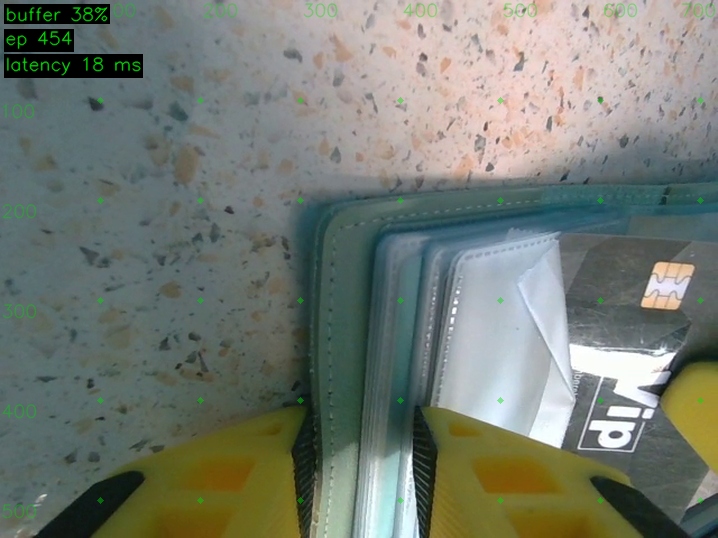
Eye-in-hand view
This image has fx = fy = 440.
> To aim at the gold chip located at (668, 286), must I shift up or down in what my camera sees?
up
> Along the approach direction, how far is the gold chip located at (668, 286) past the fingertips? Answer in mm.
16 mm
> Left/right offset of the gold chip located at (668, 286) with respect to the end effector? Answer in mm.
66 mm right
